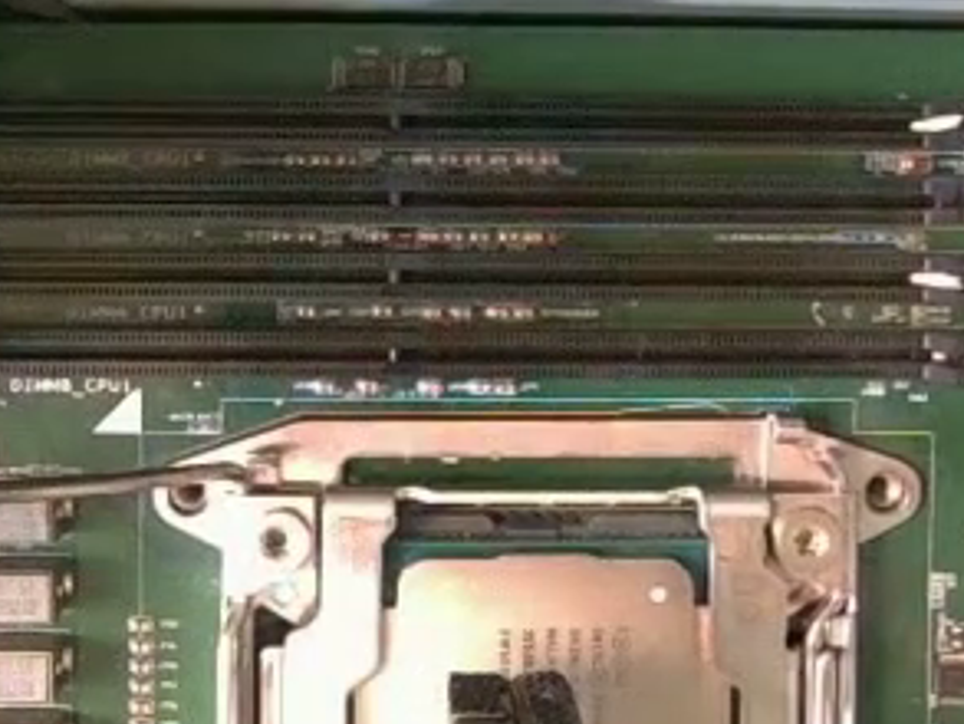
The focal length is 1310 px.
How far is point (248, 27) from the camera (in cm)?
17.4
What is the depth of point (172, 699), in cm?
17.4
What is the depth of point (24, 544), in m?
0.170
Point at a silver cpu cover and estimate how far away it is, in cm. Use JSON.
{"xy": [662, 561], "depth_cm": 16.8}
